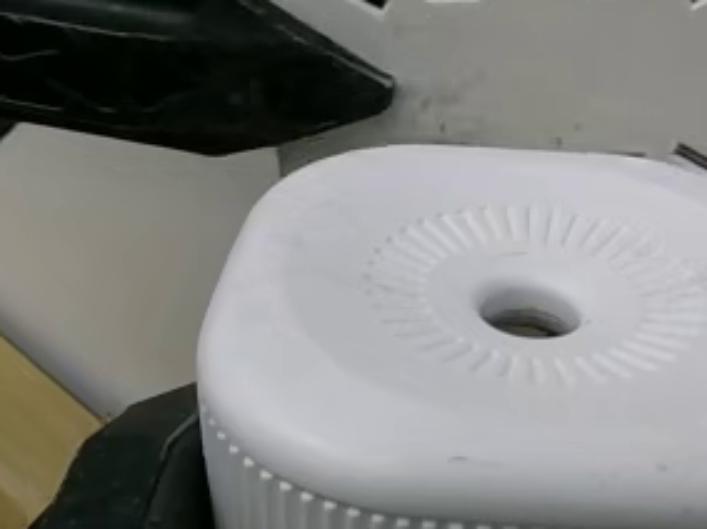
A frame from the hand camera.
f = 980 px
Comparing point column 6, row 373 and point column 400, row 288, the smaller distance from the camera belongs to point column 400, row 288.
Between point column 76, row 103 and the white mosquito repellent heater at column 525, row 298, the object deeper in the scene is point column 76, row 103.
Looking at point column 36, row 116 and point column 41, row 455, the camera sits closer to point column 36, row 116.
The range from the camera to point column 246, row 432 is 0.070m.
